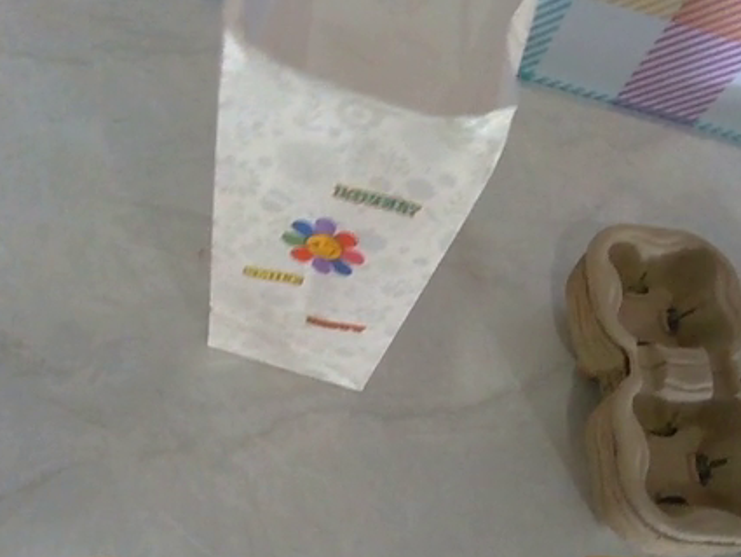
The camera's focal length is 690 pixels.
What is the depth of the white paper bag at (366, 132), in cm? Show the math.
Actual span ≈ 11.0 cm
Endpoints: (219, 99), (495, 162)
Span in the image = √((495 − 219)² + (162 − 99)²) = 283 px
Depth = focal length × actual span ÷ span in the image = 690 × 11.0 ÷ 283 = 26.8 cm
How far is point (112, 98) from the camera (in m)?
0.542
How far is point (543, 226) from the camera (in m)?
0.571
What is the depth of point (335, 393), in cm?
47.0
